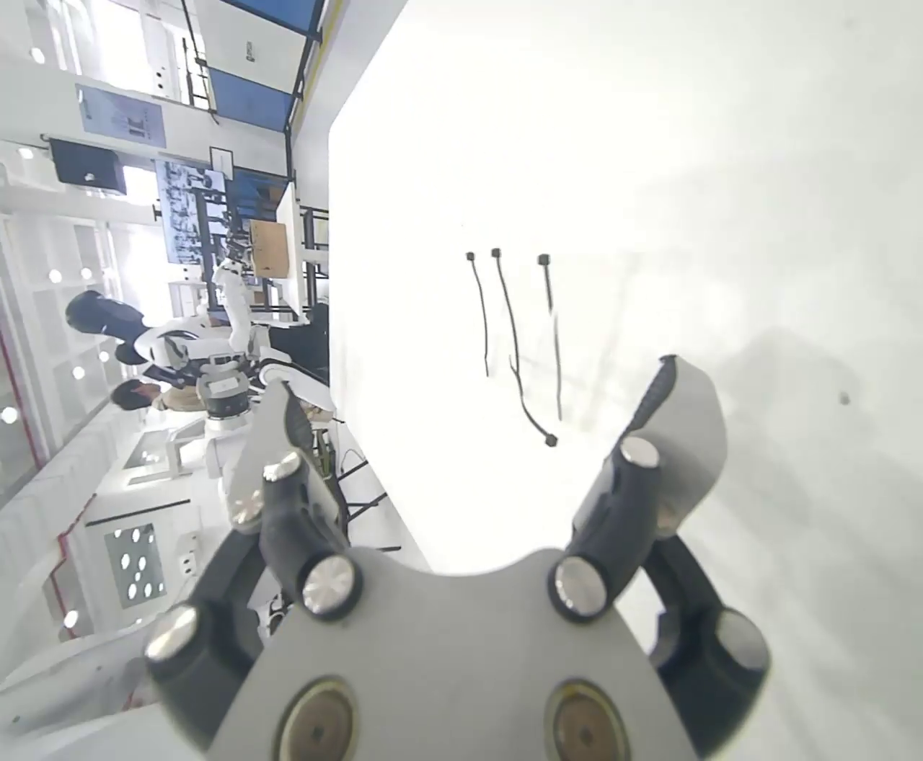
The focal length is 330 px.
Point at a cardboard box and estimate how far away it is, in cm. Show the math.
Pixel: (267, 236)
Opposite edges: (269, 221), (269, 277)
Size in the image = 277 - 221 = 56 px
Physical size ≈ 28.0 cm
Distance from the camera = focal length × physical size / size in the image = 330 × 28.0 / 56 = 165.0 cm
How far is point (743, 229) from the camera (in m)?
0.124
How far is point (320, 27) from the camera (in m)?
2.805
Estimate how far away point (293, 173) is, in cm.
466.2
